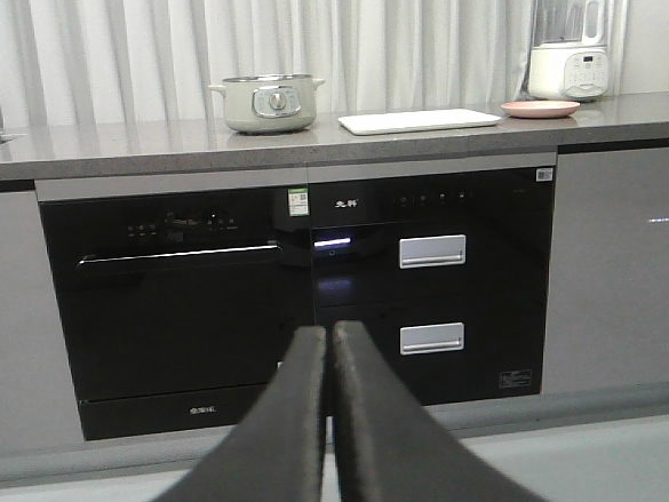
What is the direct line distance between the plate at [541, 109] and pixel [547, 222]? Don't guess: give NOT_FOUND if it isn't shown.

About 0.29 m.

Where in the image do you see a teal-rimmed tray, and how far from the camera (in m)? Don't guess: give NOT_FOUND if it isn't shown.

NOT_FOUND

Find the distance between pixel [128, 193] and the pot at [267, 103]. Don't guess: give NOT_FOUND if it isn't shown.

Around 0.39 m, point to point.

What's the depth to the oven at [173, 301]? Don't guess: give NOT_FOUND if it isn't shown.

It's about 1.35 m away.

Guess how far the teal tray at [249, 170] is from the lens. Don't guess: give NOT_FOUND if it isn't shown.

NOT_FOUND

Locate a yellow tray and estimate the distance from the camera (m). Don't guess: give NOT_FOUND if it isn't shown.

NOT_FOUND

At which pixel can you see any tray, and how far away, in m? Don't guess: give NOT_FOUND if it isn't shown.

[419, 121], 1.45 m

